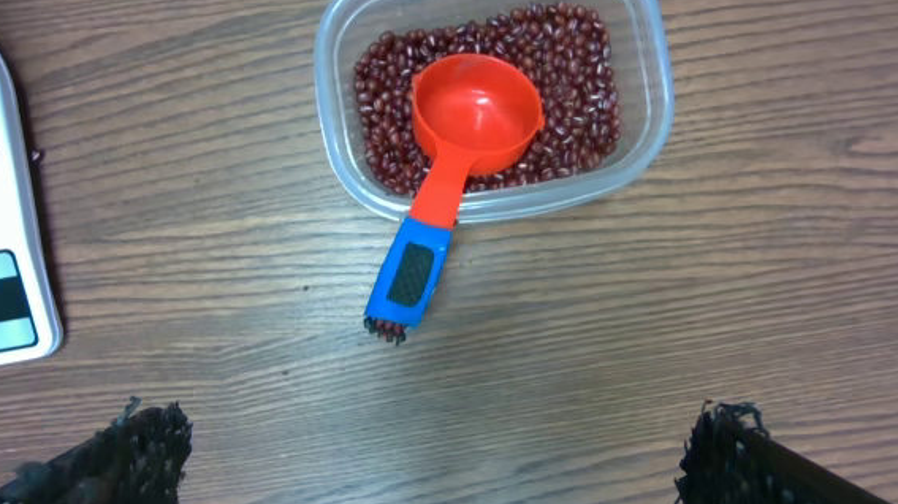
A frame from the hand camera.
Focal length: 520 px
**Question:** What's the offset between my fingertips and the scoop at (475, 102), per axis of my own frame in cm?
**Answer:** 1.6 cm right, 2.8 cm up and 21.1 cm forward, relative to the hand.

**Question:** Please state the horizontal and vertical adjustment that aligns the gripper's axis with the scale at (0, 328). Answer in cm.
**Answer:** The sideways and vertical offset from the gripper's axis to the scale at (0, 328) is 24.8 cm left and 8.8 cm down.

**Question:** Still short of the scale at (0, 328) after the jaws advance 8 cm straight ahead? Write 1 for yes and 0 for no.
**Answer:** 1

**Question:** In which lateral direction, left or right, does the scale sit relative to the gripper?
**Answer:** Left, no doubt.

